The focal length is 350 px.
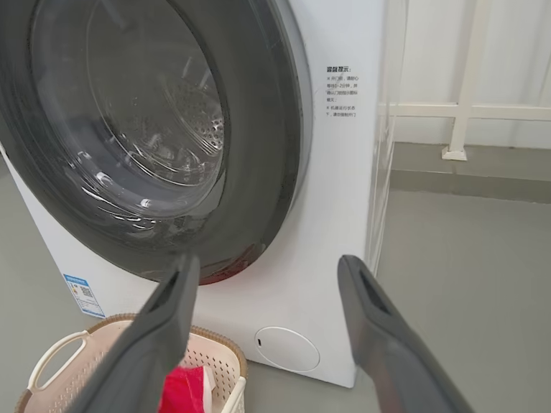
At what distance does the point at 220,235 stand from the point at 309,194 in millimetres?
120

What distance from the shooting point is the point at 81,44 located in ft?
1.493

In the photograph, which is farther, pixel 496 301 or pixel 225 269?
pixel 496 301

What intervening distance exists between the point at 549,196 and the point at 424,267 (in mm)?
507

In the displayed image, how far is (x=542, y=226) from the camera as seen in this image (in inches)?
37.84

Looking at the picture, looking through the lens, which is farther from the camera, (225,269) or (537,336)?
(537,336)

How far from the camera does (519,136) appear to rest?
1241mm

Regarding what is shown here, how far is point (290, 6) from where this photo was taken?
0.332 m

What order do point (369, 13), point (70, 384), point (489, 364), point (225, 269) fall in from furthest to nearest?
1. point (489, 364)
2. point (70, 384)
3. point (225, 269)
4. point (369, 13)

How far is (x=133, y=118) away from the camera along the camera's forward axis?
19.58 inches

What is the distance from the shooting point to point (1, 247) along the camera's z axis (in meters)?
1.058

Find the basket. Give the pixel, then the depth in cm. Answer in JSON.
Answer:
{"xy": [219, 360], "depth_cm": 52.4}

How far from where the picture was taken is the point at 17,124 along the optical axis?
0.491 meters

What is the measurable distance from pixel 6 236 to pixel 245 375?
1.100 meters

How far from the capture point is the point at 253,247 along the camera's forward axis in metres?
0.409

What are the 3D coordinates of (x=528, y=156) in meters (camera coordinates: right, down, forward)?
(0.812, -0.161, 1.185)

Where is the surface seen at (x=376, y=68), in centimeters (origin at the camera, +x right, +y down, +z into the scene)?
(8.9, -12.3, 33.1)

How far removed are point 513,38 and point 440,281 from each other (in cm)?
78.2
